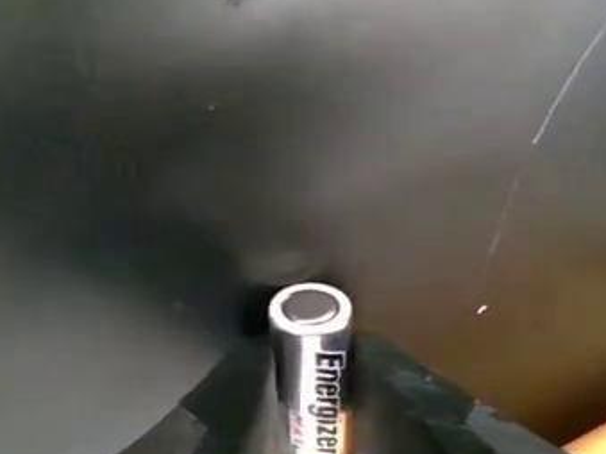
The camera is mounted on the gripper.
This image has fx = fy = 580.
Does the gap between the lens and point [247, 344] exceed 200 mm? Answer yes or no.
No
The silvery battery at [310, 379] is how far from the camera? Measure in millimeters.
Approx. 91 mm
please estimate depth for point [244, 29]
Measure in millimeters.
Approx. 80 mm
